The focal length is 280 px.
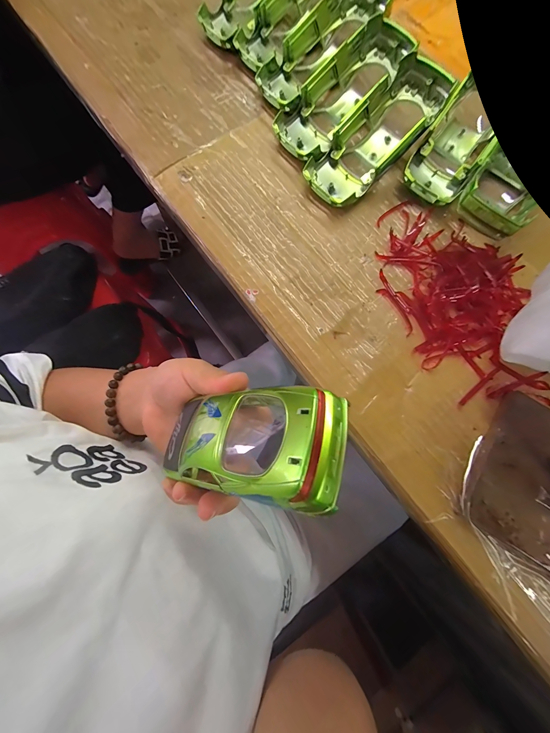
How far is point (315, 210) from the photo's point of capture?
25.3cm

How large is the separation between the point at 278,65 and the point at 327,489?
0.376 meters

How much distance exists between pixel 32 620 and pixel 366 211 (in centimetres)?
34.7

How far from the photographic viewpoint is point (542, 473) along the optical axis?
0.633 feet

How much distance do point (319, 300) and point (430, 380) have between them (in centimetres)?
10.7

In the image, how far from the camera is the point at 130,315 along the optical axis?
0.543 meters

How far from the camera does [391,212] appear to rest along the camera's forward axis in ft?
0.820

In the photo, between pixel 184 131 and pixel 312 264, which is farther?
pixel 184 131

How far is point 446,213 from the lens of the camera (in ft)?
0.818

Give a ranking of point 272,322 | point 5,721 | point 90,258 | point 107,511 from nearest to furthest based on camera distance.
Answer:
point 5,721, point 107,511, point 272,322, point 90,258

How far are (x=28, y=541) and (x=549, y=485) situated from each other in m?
0.314

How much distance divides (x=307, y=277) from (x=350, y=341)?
0.065 m

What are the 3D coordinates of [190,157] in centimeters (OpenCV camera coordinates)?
(-7.9, -19.7, 26.7)

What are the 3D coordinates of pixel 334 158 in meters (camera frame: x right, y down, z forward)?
(0.054, -0.188, 0.257)

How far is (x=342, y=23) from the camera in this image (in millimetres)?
274

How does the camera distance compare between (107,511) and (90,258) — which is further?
(90,258)

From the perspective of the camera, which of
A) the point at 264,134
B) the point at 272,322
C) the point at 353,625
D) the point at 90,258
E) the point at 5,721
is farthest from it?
the point at 353,625

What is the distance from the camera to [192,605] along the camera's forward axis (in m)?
0.188

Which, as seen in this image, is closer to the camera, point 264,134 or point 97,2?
point 264,134

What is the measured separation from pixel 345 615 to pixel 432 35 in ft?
3.487

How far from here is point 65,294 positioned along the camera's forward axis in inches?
21.08

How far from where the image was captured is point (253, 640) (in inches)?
7.78

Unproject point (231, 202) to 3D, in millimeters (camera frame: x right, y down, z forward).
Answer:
(-39, -145, 251)
